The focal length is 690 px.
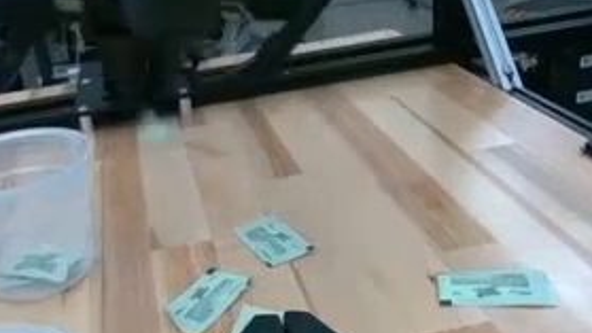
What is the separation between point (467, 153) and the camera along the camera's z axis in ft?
1.92

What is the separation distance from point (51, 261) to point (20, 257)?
0.02 metres

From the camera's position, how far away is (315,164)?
0.59 m

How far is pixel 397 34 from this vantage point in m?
0.89

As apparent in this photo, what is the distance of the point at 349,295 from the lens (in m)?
0.41

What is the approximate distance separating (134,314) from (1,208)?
0.10 meters

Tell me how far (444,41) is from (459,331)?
498mm

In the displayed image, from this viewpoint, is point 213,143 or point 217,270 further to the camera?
point 213,143

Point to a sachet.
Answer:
[39,268]

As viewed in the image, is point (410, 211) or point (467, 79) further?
point (467, 79)

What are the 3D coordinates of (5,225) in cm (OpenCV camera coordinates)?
(-17.3, 3.5, 39.2)

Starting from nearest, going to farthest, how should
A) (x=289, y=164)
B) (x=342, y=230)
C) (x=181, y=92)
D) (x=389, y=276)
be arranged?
(x=389, y=276)
(x=342, y=230)
(x=289, y=164)
(x=181, y=92)

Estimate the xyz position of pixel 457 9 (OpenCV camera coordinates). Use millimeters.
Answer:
(174, -171, 792)

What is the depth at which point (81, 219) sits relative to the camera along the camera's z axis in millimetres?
434

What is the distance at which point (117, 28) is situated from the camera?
39.0 cm

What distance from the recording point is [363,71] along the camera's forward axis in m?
0.80

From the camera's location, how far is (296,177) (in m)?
0.57

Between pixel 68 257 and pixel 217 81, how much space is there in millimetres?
366
